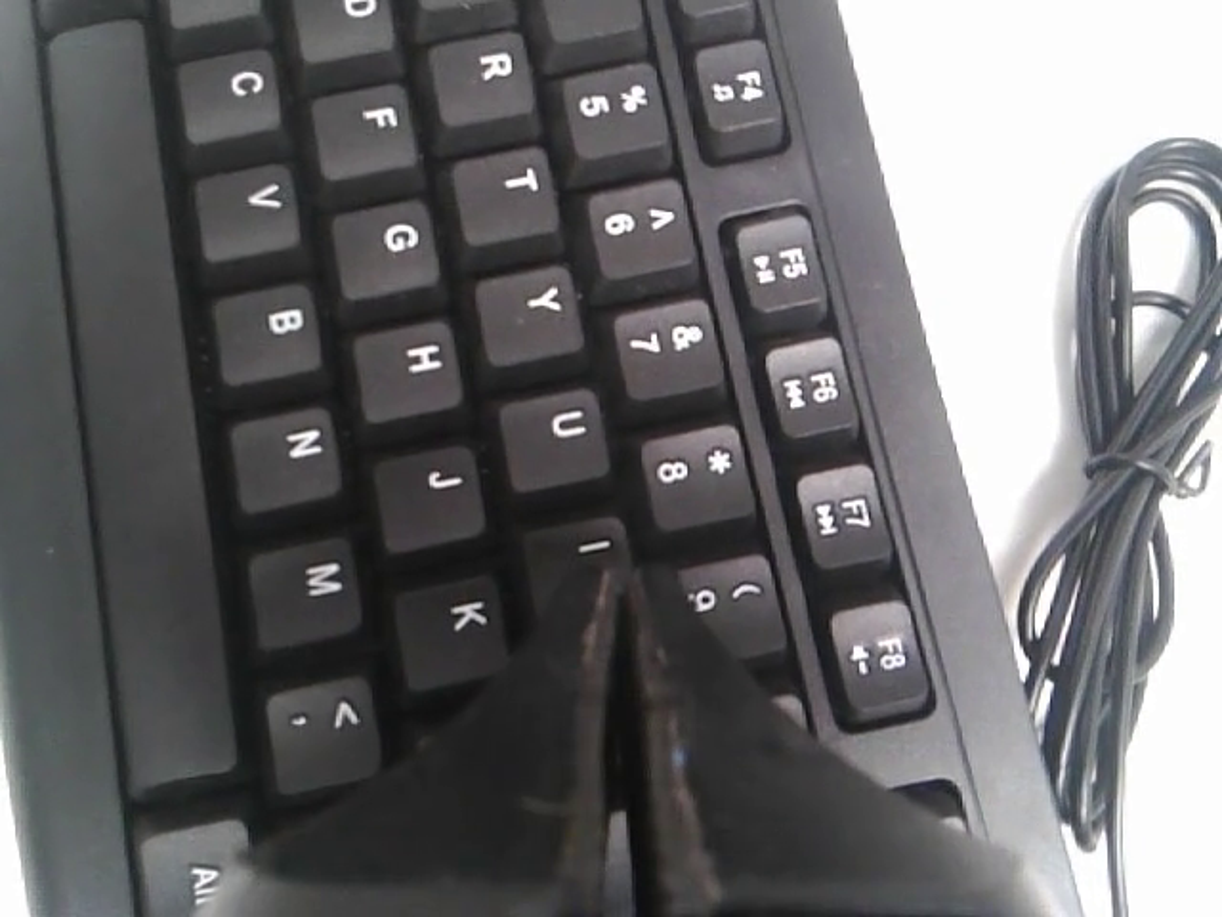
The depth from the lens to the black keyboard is 0.141 meters.
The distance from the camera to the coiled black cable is 0.143 meters.
